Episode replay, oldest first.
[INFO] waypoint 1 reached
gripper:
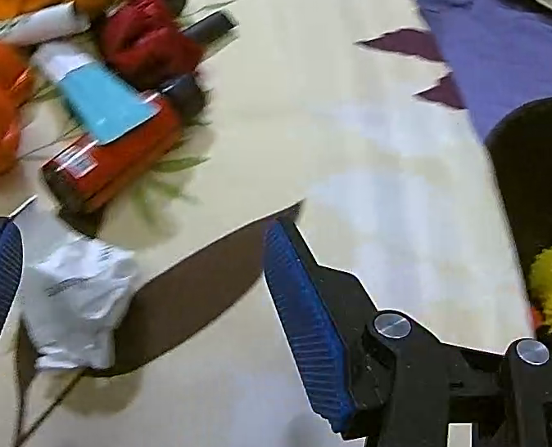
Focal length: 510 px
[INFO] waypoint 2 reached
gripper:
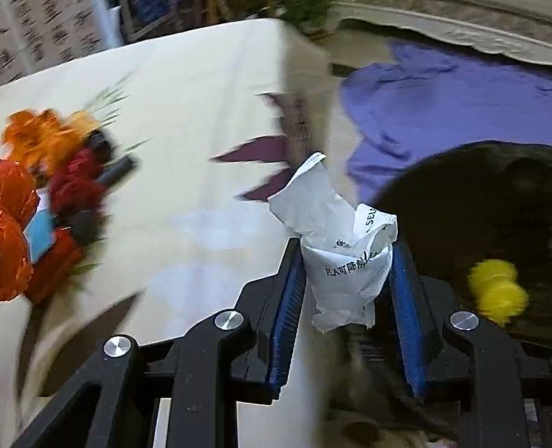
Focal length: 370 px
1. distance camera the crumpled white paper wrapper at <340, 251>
That's 11.3 centimeters.
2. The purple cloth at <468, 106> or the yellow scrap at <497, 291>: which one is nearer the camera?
The yellow scrap is closer.
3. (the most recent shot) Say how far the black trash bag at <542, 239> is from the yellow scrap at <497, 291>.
It's about 7.2 centimeters.
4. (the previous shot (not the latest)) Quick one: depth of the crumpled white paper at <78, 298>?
Close to 13.2 centimeters.
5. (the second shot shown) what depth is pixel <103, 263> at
Roughly 21.5 centimeters.
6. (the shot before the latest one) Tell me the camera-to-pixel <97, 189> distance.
Looks like 16.1 centimeters.
